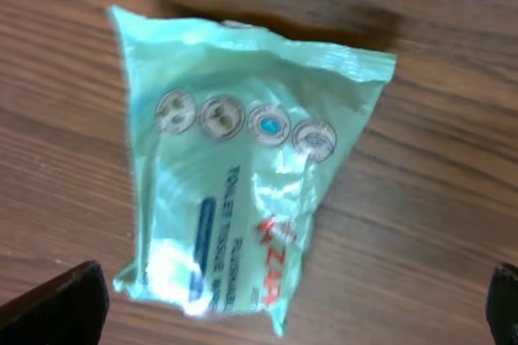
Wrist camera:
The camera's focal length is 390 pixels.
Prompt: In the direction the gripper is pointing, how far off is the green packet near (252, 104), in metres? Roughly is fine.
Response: Looks like 0.04 m.

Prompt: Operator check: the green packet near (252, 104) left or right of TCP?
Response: Left, I think.

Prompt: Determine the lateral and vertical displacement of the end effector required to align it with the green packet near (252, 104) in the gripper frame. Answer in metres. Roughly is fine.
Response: It's 0.01 m left and 0.03 m up.

